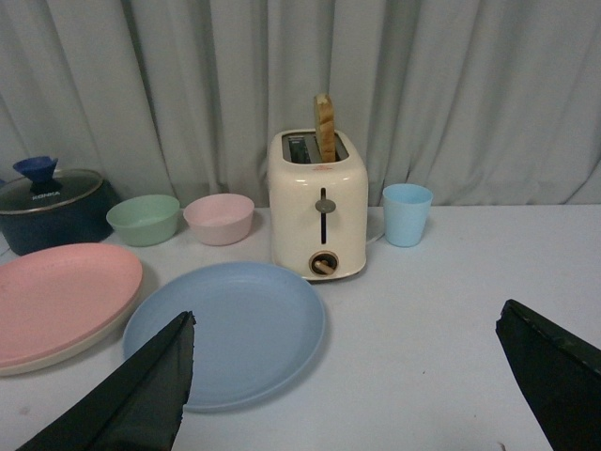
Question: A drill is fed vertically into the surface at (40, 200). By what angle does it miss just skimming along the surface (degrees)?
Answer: 85 deg

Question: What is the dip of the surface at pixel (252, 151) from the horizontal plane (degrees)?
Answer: 84 deg

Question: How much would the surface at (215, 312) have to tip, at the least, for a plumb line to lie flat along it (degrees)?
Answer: 89 deg

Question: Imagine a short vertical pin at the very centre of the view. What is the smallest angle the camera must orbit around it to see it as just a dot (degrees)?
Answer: 60 deg

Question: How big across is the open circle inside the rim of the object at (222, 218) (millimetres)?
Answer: 106 mm

